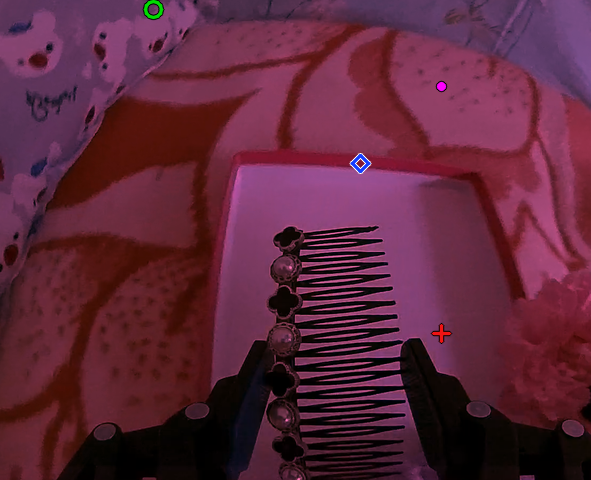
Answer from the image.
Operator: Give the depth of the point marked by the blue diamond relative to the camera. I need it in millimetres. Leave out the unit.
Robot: 287
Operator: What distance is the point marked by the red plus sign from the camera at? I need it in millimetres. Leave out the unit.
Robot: 216
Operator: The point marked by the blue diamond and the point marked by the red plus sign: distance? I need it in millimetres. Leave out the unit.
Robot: 160
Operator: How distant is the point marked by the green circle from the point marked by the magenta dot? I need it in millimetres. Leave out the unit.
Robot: 368
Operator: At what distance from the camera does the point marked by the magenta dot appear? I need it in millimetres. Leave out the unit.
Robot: 346
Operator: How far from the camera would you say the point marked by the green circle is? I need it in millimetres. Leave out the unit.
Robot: 311
